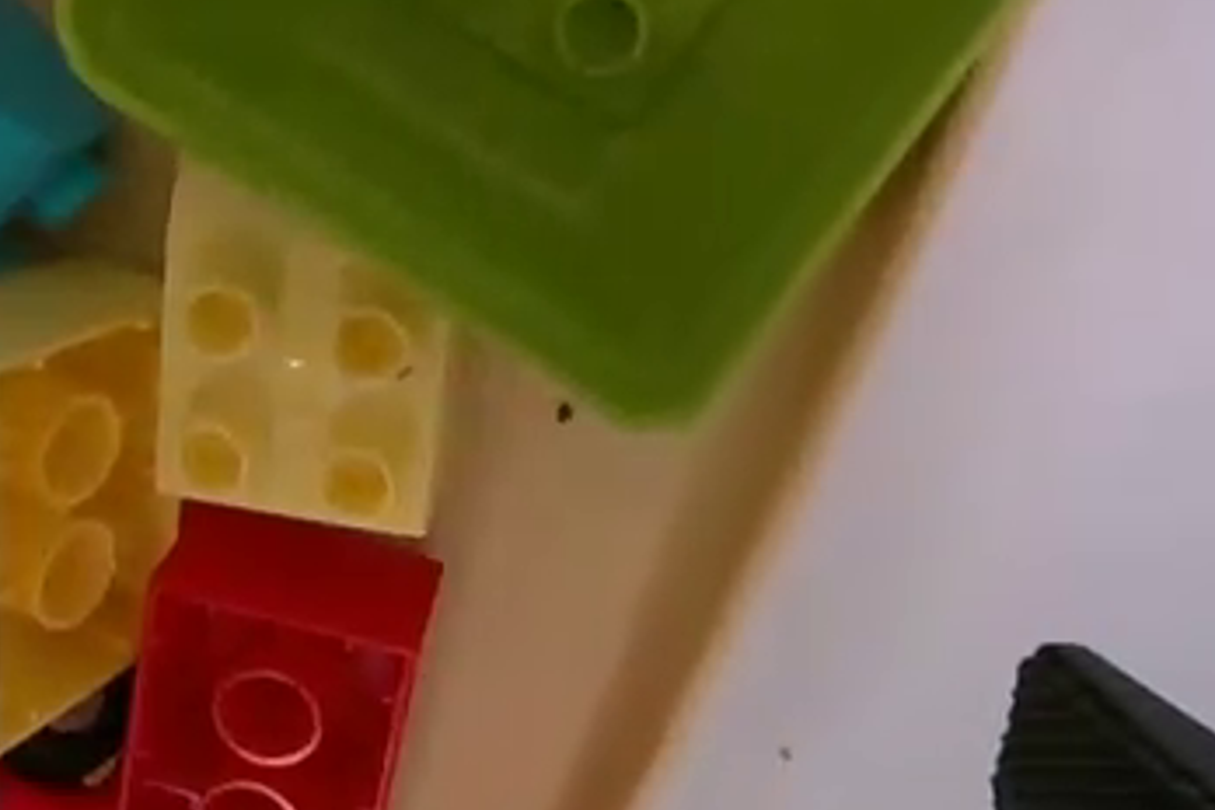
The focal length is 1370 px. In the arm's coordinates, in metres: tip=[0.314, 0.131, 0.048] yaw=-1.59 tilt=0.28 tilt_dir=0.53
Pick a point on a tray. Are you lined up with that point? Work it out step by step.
Tray: pixel (598, 623)
Where the gripper would land: (585, 381)
Offset right in the picture ≈ 0.002 m
Offset up in the picture ≈ -0.034 m
Picture right, in the arm's axes = (cos(yaw), sin(yaw)) = (cos(-1.59), sin(-1.59)) = (-0.019, -1.000)
Picture up, in the arm's axes = (-sin(yaw), cos(yaw)) = (1.000, -0.019)
Move = offset right × picture right + offset up × picture up = 0.002 × (-0.019, -1.000) + (-0.034) × (1.000, -0.019) = (-0.034, -0.001) m
Target = tip + move = (0.314, 0.131) + (-0.034, -0.001) = (0.280, 0.130) m
Distance to move = √((-0.034)² + (-0.001)²) = 0.034 m
Lined up (within 0.02 m)? 0.034 ≥ 0.02, so no
